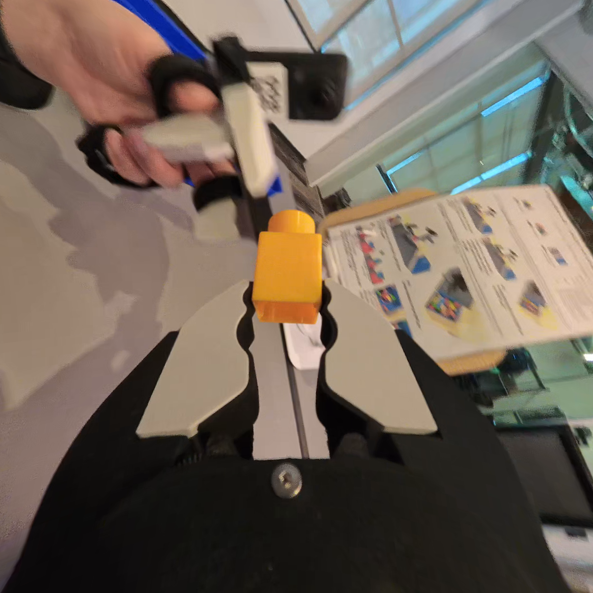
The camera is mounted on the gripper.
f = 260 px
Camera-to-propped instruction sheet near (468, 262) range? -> It's roughly 44.1 cm from the lens.
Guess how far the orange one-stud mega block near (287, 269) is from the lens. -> Roughly 12.2 cm.
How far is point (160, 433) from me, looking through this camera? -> 6.1 cm from the camera.
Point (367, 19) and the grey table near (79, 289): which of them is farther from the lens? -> Point (367, 19), it's more distant.
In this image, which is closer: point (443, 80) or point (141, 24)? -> Point (141, 24) is the nearer one.
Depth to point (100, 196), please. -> Around 31.6 cm.
